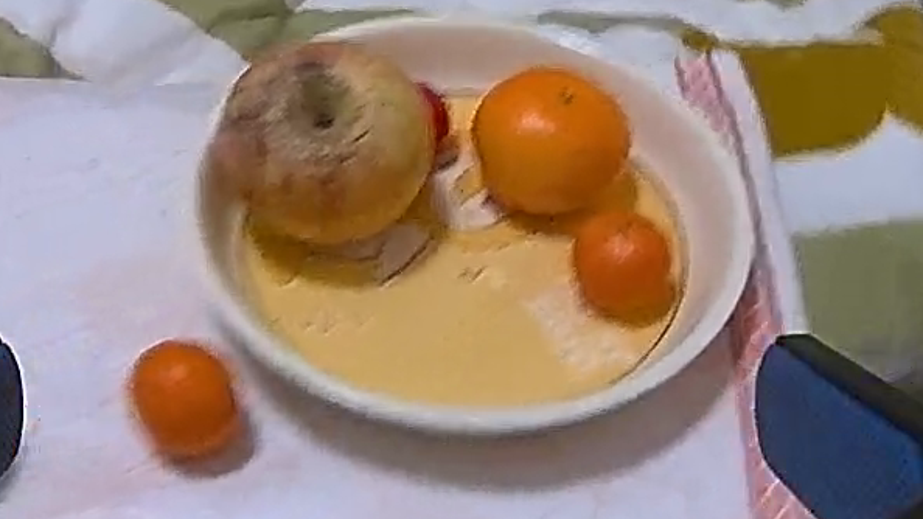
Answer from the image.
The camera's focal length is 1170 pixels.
Between the apple and the small mandarin, the tinier object in reality is the small mandarin.
Since the apple won't move, the small mandarin must go to the right in the image to meet it.
In image terms, the vertical direction the small mandarin must move to reach the apple is up.
